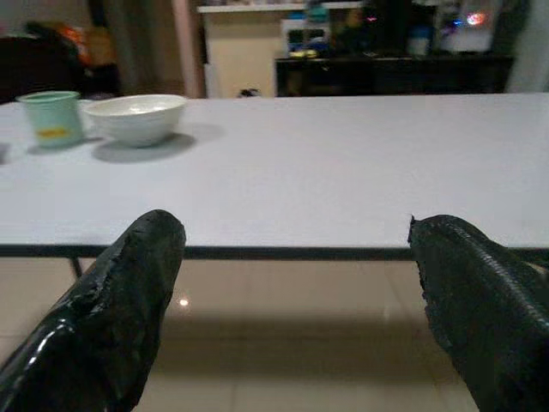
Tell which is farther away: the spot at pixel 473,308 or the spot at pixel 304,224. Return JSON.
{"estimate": "spot at pixel 304,224"}
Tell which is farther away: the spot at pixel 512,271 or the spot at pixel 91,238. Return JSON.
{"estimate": "spot at pixel 91,238"}
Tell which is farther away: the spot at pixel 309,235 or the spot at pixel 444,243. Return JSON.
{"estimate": "spot at pixel 309,235"}
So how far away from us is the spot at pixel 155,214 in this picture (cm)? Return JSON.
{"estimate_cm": 9.2}
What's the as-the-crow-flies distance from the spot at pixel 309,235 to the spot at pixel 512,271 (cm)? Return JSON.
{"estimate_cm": 23.6}
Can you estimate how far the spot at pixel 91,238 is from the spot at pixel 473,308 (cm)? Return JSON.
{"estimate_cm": 30.8}
